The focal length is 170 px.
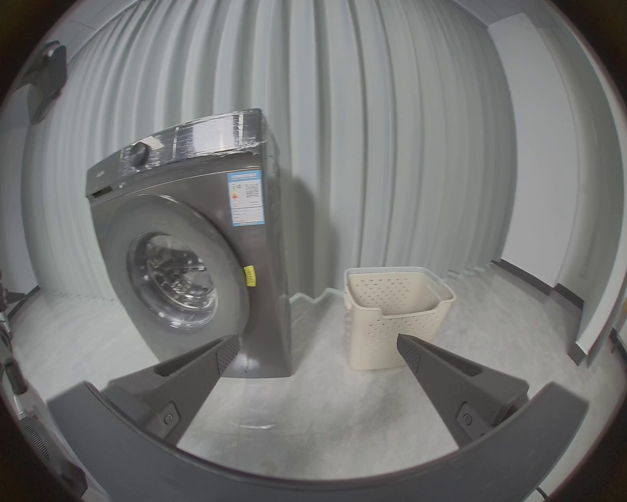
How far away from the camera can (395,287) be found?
707 millimetres

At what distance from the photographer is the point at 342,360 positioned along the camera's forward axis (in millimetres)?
640

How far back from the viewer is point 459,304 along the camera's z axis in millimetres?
884

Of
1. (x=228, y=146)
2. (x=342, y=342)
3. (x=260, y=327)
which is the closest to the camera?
(x=228, y=146)

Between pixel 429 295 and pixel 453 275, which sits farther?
pixel 453 275

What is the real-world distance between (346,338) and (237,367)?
1.423 feet

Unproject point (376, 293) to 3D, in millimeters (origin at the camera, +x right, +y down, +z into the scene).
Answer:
(276, 190, 719)

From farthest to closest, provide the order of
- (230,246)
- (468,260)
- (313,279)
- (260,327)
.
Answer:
(468,260) → (313,279) → (260,327) → (230,246)

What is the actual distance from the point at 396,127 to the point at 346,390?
126.8cm

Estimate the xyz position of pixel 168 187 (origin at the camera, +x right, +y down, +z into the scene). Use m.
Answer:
(-0.316, -0.137, 0.283)

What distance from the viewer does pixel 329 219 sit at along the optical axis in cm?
95.0

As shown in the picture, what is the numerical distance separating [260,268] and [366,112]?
0.92 meters

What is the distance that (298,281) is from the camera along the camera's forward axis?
3.353ft

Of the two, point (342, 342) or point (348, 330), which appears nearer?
point (348, 330)

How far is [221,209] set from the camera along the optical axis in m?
0.32

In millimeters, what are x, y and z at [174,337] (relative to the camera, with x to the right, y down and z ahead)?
(-474, 293, 434)

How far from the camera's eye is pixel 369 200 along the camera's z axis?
909 millimetres

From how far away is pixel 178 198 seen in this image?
0.979ft

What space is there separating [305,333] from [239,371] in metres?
0.36

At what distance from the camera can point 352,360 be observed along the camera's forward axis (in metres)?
0.58

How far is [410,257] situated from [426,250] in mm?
134

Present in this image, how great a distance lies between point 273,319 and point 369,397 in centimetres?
46.4

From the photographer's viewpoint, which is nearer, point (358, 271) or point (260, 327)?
point (260, 327)
